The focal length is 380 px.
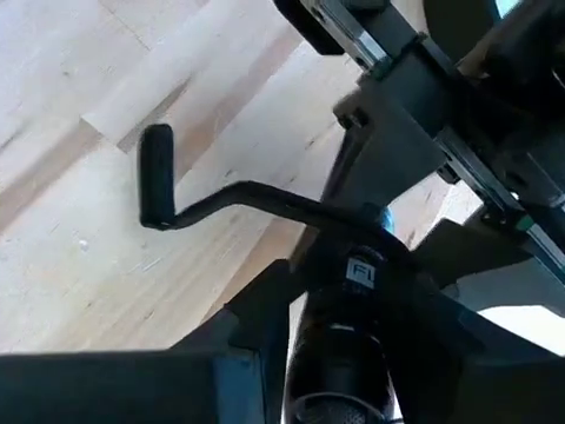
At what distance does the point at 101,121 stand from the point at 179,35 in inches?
2.02

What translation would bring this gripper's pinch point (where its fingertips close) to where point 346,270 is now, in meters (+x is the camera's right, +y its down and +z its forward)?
(0.000, -0.003, -0.003)

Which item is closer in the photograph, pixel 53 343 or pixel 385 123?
pixel 385 123

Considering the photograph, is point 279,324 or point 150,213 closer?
point 279,324

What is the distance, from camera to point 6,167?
13.5 centimetres

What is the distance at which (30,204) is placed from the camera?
0.450 feet

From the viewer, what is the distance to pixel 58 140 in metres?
0.14

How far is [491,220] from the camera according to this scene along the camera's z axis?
12.3 centimetres

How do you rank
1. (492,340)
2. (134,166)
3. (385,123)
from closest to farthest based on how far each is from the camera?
(492,340) → (385,123) → (134,166)

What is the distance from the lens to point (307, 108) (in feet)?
0.64

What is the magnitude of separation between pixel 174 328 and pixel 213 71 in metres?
0.11

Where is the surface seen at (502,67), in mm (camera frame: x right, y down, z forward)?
(55, -36, 93)

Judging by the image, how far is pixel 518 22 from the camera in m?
0.09

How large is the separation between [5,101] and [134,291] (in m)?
0.08

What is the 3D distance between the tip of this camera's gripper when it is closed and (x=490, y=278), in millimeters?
45

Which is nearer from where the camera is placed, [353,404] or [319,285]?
[353,404]

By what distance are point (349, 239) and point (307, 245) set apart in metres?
0.01

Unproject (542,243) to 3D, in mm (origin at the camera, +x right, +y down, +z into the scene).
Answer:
(77, 9, 109)

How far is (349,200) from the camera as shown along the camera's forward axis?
0.11 metres

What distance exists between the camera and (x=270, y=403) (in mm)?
69

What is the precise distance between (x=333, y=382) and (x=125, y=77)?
13.8 centimetres

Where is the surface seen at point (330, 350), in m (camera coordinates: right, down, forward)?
(0.011, 0.031, 0.085)

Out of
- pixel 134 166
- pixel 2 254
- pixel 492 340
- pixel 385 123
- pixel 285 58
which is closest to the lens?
pixel 492 340

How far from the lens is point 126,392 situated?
0.123 feet

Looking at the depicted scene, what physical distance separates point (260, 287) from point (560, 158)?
82 mm

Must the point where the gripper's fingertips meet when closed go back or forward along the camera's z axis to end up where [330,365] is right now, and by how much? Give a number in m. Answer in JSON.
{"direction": "back", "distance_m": 0.026}

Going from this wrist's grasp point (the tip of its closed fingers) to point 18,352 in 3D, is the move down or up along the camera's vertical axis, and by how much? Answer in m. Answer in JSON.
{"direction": "down", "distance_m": 0.029}
